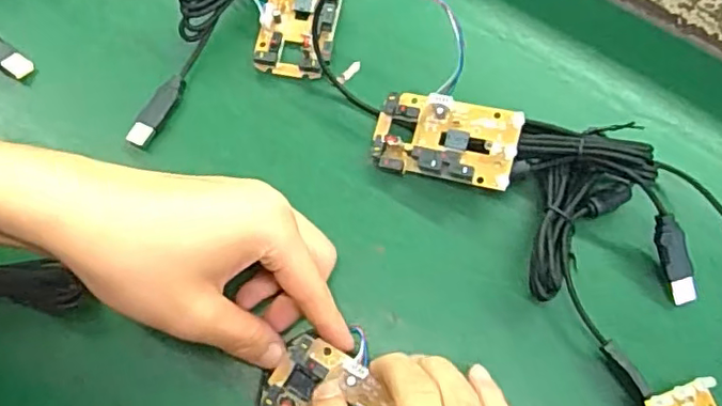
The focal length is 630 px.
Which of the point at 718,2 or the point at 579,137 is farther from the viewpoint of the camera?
the point at 718,2

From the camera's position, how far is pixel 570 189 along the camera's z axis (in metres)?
0.335

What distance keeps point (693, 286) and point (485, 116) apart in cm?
14.1

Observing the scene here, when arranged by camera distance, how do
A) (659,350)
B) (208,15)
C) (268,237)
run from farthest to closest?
(208,15), (659,350), (268,237)

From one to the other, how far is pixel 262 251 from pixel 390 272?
93 mm

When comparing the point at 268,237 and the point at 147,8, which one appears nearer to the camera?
the point at 268,237

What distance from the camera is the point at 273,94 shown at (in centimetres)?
37.2

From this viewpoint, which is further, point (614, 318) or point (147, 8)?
point (147, 8)

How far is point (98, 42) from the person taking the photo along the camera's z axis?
0.383 m

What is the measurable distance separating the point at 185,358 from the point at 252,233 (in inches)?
3.89

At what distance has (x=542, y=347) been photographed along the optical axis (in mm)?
328

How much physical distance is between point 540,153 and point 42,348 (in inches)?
11.14

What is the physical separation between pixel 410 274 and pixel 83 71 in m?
0.231

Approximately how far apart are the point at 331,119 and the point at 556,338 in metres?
0.174

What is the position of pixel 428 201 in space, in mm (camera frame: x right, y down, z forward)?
(38, -1, 351)

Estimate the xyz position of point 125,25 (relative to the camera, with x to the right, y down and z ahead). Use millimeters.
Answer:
(-146, -110, 387)

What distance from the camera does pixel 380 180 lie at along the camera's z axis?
35.4 centimetres

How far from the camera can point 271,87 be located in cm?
37.3

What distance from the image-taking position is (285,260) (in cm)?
27.6

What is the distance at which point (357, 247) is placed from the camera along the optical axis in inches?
13.57

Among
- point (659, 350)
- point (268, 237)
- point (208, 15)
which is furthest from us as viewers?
point (208, 15)

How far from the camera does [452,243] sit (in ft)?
1.130

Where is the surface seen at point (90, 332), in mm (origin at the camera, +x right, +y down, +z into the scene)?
(-141, 68, 327)
